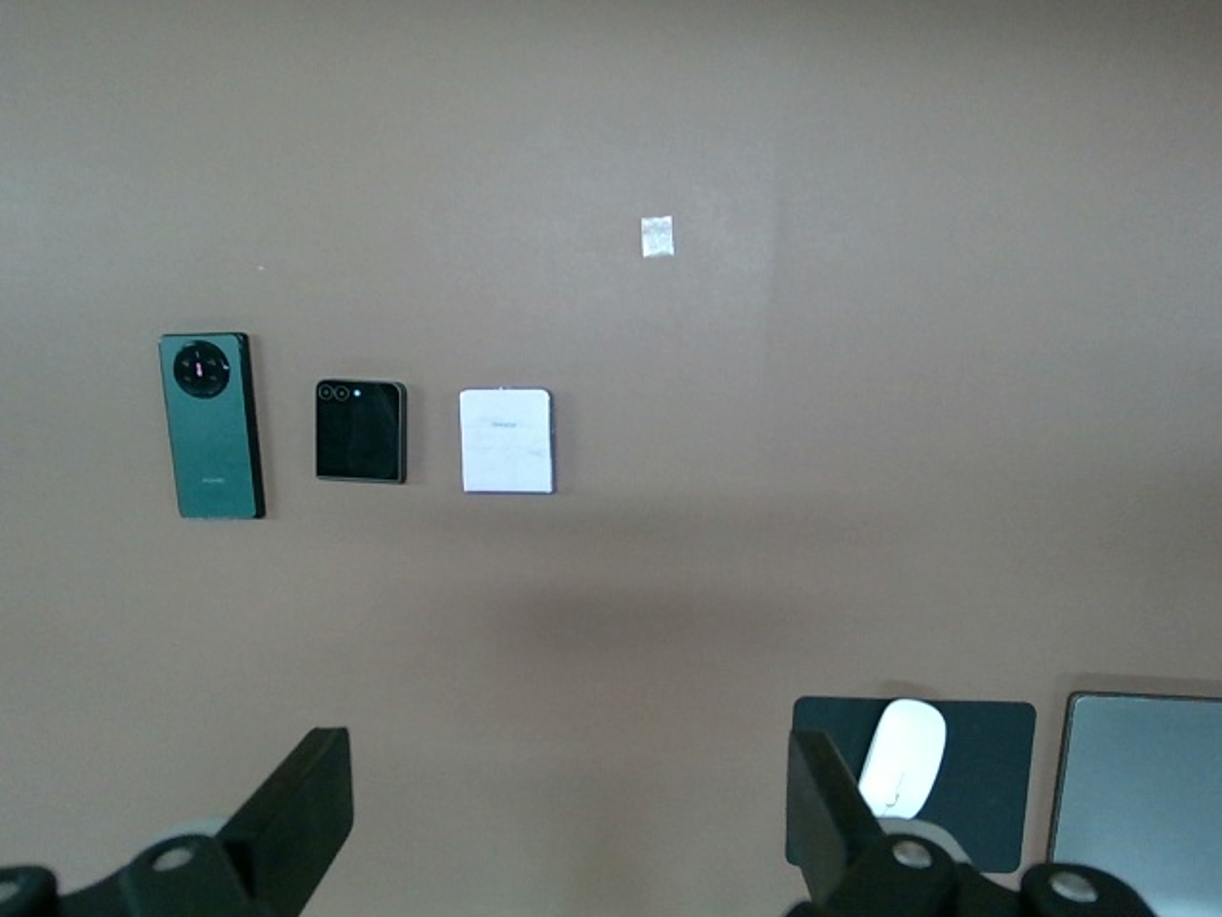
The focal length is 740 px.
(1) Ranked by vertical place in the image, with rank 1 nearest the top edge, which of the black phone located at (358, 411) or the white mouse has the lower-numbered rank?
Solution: The black phone.
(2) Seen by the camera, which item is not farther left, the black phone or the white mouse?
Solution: The white mouse.
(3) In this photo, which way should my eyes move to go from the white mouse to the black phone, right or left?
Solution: Left.
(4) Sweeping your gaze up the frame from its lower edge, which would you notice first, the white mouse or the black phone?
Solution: The white mouse.
